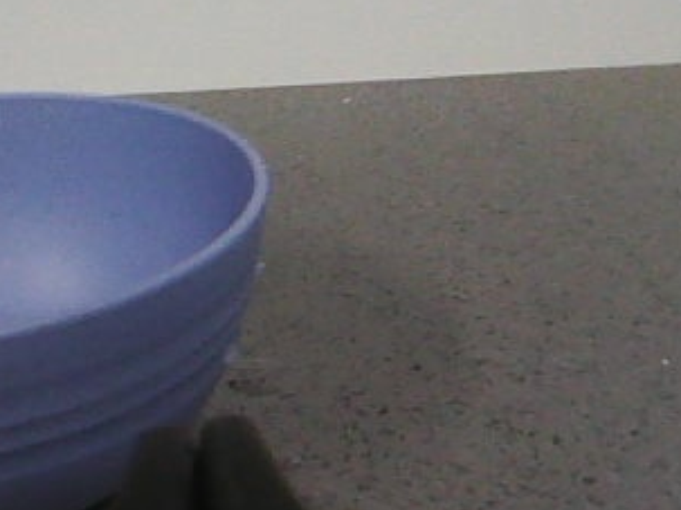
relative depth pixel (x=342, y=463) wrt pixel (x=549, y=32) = -317 millimetres.
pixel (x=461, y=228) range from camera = 402 millimetres.
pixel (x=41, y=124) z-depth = 304 millimetres.
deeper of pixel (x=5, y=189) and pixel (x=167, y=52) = Pixel (x=167, y=52).
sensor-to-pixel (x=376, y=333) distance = 330 millimetres.
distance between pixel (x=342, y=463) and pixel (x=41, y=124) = 126 millimetres.
